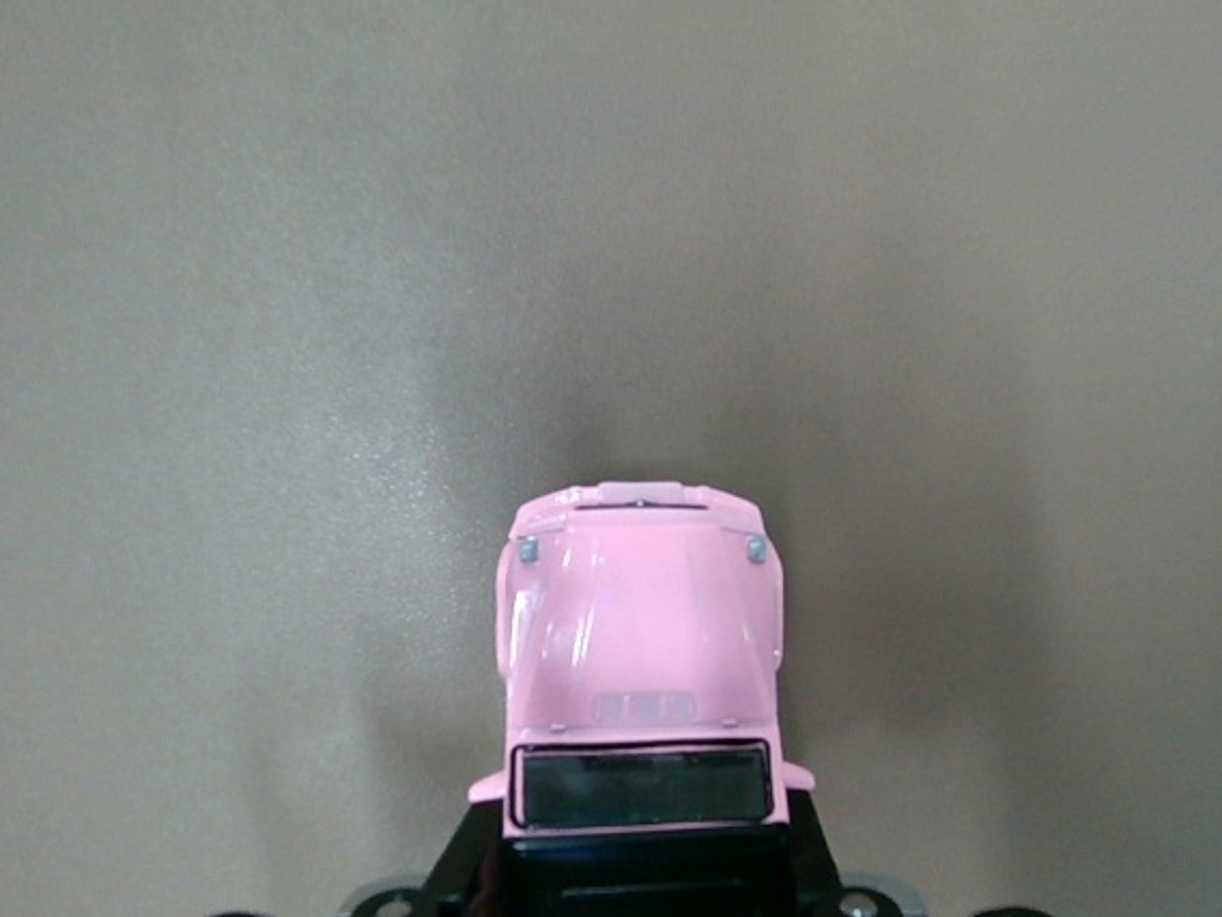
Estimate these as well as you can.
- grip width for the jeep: 50 mm
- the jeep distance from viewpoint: 142 mm
